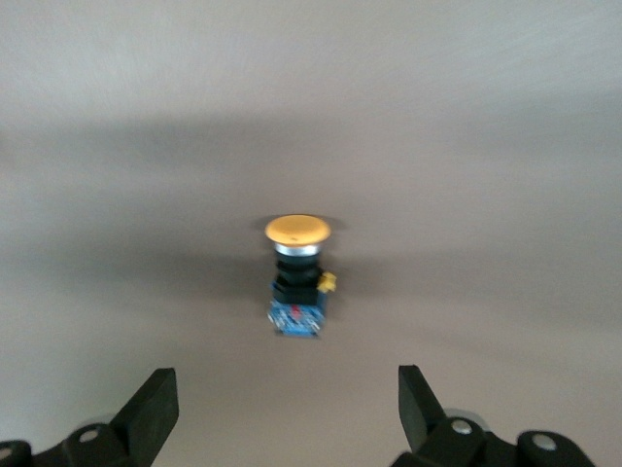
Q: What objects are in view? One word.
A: Button
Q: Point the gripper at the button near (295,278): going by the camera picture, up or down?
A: up
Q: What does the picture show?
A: A push button with a yellow-orange mushroom-shaped cap, a black body and a blue base sits on a plain grey surface, between two black gripper fingers.
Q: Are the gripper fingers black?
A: Yes, they're black.
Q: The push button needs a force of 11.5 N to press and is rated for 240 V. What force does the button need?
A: The button needs a force of 11.5 N to press.
